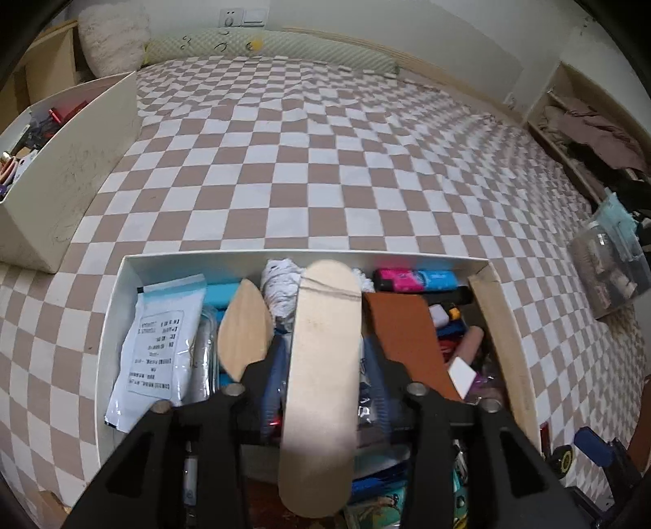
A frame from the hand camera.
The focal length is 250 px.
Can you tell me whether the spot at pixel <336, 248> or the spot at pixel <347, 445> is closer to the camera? The spot at pixel <347, 445>.
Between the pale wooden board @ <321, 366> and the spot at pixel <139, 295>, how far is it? 5.2 inches.
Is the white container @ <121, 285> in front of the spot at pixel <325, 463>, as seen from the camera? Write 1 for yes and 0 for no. 0
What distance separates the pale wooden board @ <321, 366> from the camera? 4.3 inches.
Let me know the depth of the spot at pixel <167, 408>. 2.5 inches.
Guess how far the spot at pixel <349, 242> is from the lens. 9.2 inches.
